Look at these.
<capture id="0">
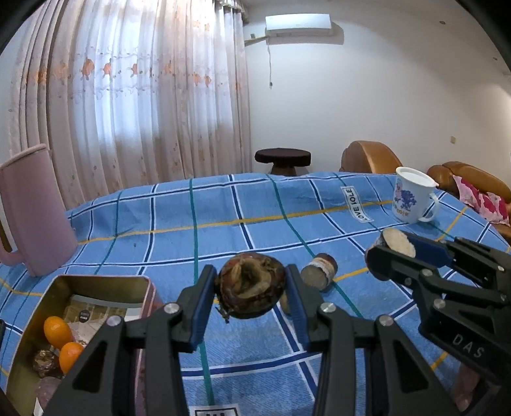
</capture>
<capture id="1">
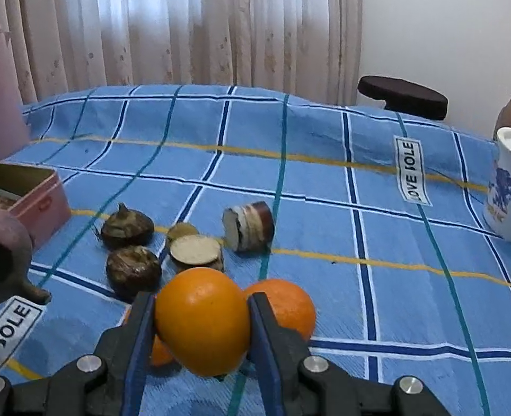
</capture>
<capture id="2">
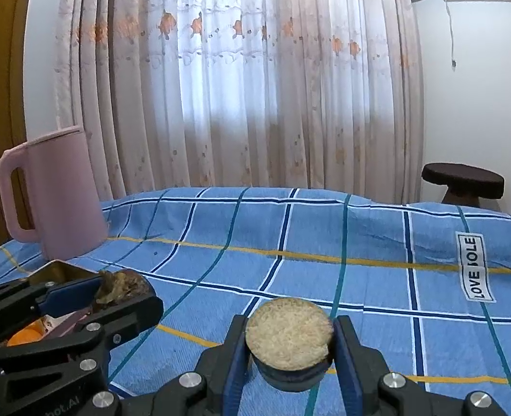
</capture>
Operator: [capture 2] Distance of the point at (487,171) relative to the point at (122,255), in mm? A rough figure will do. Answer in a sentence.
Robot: Going straight from the point at (122,255) to the point at (487,171) covers 2229 mm.
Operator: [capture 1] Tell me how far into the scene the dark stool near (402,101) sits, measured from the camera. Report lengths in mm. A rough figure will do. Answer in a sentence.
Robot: The picture puts the dark stool near (402,101) at a depth of 1755 mm.
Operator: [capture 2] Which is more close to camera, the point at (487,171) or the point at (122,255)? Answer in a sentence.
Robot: The point at (487,171) and the point at (122,255) differ in depth, and the closer of them is the point at (122,255).
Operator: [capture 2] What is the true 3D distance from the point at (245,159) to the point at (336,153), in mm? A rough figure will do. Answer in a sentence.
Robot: The direct distance between the point at (245,159) and the point at (336,153) works out to 606 mm.
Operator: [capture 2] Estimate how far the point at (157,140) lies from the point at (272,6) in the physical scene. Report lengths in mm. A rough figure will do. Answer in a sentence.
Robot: As the crow flies, the point at (272,6) to the point at (157,140) is 872 mm.
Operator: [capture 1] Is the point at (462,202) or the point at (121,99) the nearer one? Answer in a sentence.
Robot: Of the point at (462,202) and the point at (121,99), the shallower in depth is the point at (462,202).
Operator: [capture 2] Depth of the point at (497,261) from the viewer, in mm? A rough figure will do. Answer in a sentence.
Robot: The distance between the lens and the point at (497,261) is 246 mm.
